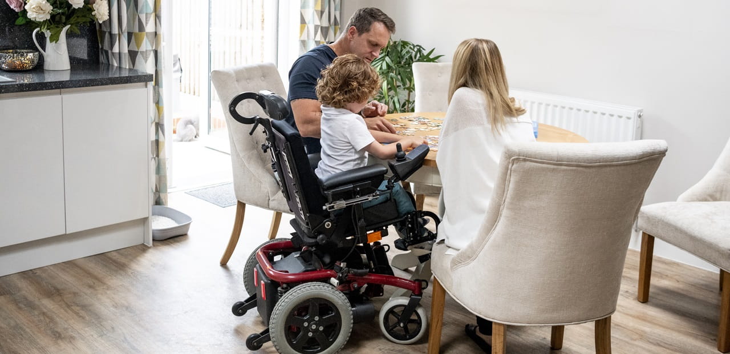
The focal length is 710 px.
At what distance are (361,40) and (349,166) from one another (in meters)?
0.75

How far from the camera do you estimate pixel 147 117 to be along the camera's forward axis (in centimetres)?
338

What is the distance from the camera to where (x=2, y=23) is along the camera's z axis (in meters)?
3.36

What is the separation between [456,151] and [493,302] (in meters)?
0.49

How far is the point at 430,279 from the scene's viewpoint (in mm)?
3340

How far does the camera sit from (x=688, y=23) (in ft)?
11.3

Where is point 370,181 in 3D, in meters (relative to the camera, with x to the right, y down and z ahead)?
(0.02, 0.01, 2.39)

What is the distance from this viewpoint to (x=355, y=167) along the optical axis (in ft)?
8.21

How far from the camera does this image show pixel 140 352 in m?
2.49

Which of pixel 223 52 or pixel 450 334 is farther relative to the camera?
pixel 223 52

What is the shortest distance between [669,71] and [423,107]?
4.15 feet

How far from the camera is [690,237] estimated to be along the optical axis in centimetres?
278

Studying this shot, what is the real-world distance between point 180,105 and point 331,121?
123 inches

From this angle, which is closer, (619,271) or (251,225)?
(619,271)

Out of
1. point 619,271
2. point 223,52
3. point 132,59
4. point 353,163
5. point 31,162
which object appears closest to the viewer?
point 619,271

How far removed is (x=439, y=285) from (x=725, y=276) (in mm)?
1185

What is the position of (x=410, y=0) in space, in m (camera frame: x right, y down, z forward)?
(0.30, -1.17, 4.73)

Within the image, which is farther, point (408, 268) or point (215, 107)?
point (215, 107)

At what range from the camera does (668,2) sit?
11.5ft

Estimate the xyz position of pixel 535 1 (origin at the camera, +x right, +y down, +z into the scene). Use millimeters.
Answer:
(973, -996, 4039)

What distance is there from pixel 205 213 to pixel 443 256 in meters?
2.10

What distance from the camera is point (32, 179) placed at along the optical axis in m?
3.05

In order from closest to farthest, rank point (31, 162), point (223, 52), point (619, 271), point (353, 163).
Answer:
point (619, 271), point (353, 163), point (31, 162), point (223, 52)
